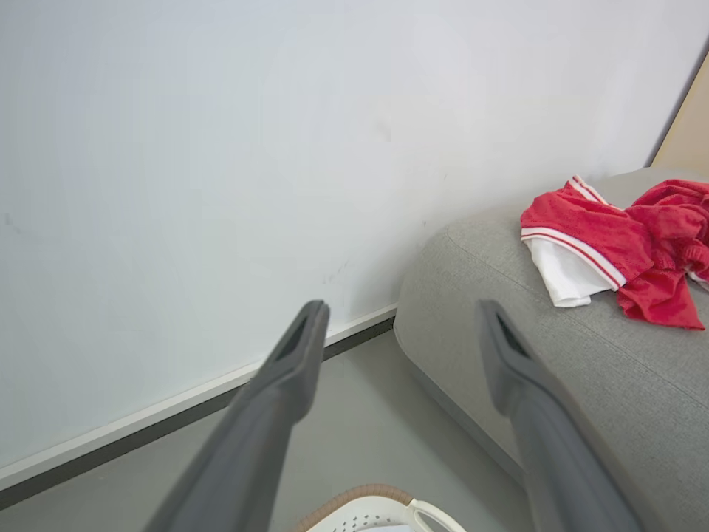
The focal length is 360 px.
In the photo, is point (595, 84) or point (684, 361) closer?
point (684, 361)

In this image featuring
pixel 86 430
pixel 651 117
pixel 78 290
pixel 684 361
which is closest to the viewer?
pixel 684 361

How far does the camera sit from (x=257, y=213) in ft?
1.614

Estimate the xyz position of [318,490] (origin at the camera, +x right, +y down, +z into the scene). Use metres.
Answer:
(-0.052, 0.330, 0.517)

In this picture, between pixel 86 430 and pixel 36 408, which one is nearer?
pixel 36 408

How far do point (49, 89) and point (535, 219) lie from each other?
0.527 metres

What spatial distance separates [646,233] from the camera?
0.375 meters

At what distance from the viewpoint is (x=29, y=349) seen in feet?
1.350

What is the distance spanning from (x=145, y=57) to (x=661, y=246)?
1.845 feet

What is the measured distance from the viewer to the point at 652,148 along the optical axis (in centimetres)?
130.0

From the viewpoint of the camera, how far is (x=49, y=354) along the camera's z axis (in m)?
0.427

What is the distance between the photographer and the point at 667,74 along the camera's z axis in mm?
1034

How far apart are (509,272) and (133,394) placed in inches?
21.43

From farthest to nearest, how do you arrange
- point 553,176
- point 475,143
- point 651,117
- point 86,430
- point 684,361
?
point 651,117
point 553,176
point 475,143
point 86,430
point 684,361

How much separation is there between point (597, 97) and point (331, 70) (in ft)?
2.522

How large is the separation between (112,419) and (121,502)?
4.37 inches

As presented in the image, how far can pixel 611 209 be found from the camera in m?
0.406

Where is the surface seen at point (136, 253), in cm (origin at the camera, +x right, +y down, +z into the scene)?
(-24.5, -1.4, 42.9)

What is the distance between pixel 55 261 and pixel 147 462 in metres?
0.332

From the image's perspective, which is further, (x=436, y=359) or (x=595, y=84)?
(x=595, y=84)

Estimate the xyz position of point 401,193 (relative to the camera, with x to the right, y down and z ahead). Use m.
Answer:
(0.084, -0.126, 0.631)

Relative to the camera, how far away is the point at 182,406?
565 mm

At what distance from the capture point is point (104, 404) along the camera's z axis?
19.75 inches
